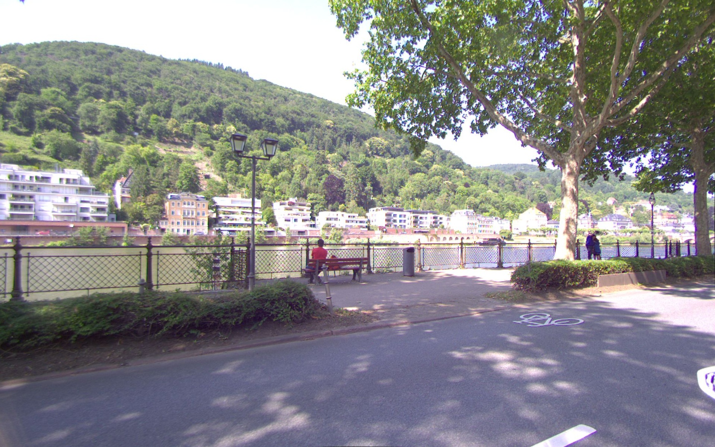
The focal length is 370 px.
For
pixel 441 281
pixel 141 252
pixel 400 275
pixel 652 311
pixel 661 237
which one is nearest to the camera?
pixel 652 311

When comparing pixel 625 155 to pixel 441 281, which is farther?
pixel 625 155

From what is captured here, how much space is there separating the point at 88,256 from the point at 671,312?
11884 mm

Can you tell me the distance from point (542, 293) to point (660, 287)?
457 centimetres

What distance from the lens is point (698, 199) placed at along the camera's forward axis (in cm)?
2103

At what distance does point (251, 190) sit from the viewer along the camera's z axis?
9.28 metres

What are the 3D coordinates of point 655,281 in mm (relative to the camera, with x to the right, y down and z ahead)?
(9712, 1749, 12037)

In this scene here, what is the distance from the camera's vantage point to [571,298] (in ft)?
28.5

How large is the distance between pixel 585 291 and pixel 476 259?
24.4ft

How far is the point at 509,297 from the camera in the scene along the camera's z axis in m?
8.68

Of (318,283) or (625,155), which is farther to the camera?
(625,155)

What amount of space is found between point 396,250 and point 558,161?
6898 mm

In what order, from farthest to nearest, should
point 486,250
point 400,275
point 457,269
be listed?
point 486,250 > point 457,269 > point 400,275

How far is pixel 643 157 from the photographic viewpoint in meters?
33.1

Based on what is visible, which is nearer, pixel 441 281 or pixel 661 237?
pixel 441 281

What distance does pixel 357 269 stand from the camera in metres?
11.4

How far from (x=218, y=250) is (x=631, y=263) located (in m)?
12.8

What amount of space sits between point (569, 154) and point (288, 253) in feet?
35.6

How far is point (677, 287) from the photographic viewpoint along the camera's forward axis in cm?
1064

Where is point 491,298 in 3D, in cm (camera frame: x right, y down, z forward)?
(309, 163, 863)

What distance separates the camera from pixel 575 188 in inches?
544

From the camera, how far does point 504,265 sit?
54.8 ft

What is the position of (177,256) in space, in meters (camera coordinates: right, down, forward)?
(-4.42, 0.71, 8.85)
